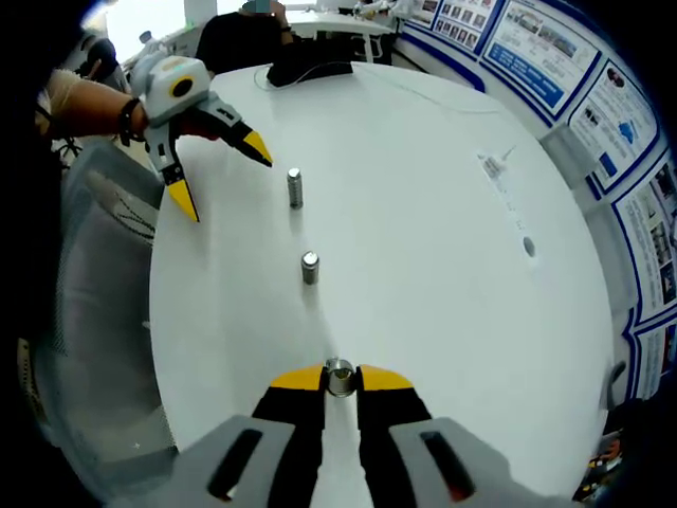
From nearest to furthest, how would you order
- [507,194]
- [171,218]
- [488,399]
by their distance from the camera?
[488,399] < [171,218] < [507,194]

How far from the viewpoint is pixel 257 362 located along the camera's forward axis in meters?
0.196

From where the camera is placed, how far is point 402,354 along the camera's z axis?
0.217 metres

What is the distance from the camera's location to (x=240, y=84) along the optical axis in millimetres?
386

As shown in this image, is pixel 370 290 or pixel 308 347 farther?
pixel 370 290

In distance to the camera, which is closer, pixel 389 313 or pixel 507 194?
pixel 389 313

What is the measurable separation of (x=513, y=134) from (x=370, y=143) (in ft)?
1.953

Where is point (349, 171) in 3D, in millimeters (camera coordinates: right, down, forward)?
(11, -126, 296)

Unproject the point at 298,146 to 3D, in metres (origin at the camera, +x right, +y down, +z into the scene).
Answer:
(-0.066, -0.177, 0.306)

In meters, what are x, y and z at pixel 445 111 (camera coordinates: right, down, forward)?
(0.265, -0.383, 0.429)

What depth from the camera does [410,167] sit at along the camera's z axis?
31.8 centimetres

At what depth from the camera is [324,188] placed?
0.280 metres

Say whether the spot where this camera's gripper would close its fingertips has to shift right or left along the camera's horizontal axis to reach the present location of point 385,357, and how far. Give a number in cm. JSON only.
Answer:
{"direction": "right", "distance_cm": 4.1}

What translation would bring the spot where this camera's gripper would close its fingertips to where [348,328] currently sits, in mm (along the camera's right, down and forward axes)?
(3, 7, 96)

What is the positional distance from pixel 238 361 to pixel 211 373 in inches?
1.45

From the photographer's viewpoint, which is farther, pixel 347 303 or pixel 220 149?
pixel 220 149

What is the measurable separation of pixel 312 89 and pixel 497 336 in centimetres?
57.9

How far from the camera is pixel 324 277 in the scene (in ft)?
0.778

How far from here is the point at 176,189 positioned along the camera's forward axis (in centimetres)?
16.8

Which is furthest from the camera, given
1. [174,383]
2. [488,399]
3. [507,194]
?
[507,194]

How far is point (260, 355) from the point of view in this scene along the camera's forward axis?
0.199 metres

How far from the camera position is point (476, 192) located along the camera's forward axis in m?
0.324

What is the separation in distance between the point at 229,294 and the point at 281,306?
6.1 cm

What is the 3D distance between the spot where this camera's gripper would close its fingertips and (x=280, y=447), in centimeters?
8.4

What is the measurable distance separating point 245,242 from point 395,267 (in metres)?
0.174

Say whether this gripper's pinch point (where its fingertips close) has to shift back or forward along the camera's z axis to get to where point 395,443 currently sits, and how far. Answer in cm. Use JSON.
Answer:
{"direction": "back", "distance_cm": 8.1}

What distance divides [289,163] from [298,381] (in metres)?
0.288
